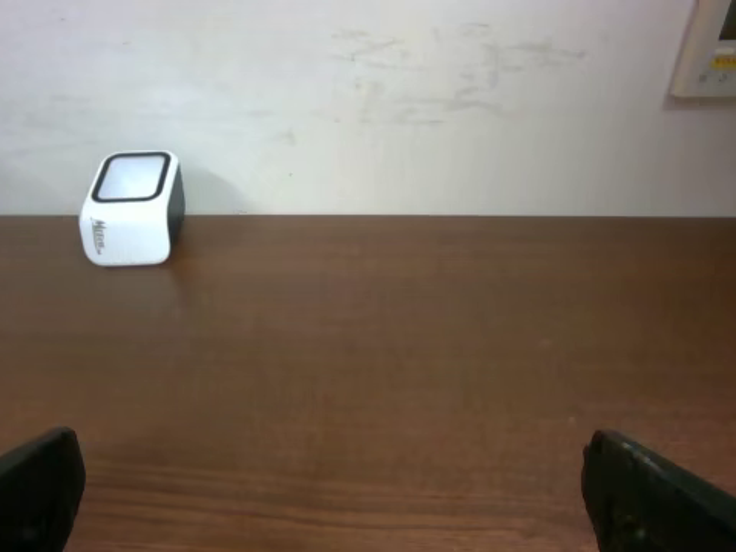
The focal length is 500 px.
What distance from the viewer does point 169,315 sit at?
0.431 meters

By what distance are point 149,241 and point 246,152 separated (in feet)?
0.551

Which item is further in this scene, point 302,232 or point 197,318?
point 302,232

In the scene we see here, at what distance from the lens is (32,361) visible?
0.371 m

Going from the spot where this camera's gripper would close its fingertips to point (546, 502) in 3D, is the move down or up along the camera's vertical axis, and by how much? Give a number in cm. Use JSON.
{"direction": "down", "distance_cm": 9.1}

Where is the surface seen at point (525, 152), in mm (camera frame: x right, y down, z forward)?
(183, -145, 598)

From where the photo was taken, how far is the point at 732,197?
2.071 ft

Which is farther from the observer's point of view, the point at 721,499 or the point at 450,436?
the point at 450,436

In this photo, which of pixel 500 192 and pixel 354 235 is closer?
pixel 354 235

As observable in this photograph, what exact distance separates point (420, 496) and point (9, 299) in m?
0.419

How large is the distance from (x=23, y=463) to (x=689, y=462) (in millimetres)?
351

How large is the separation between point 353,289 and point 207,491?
0.240 metres

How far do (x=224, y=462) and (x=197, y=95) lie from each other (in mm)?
428

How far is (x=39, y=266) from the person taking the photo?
0.505 metres

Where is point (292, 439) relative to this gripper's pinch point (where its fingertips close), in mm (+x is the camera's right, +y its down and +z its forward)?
(-41, 70, 221)

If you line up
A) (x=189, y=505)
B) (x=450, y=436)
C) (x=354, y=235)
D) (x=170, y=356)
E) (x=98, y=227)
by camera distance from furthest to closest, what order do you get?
1. (x=354, y=235)
2. (x=98, y=227)
3. (x=170, y=356)
4. (x=450, y=436)
5. (x=189, y=505)

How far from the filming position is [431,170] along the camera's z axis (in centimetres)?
60.8

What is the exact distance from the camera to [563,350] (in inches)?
15.81

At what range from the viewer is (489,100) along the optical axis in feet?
1.864

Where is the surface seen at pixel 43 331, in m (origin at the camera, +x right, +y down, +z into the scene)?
(-0.280, 0.048, 0.405)

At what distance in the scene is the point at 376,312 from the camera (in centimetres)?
44.3

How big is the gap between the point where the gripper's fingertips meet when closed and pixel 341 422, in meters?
0.242

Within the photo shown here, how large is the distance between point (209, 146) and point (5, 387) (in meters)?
0.349

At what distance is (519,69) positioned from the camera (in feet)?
1.811

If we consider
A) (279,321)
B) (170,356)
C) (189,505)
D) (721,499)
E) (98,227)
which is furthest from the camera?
(98,227)

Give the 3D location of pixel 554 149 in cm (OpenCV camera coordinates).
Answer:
(21.6, -14.8, 59.7)

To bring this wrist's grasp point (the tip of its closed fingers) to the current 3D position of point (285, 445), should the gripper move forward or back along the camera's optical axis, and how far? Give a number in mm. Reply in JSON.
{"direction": "forward", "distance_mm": 216}
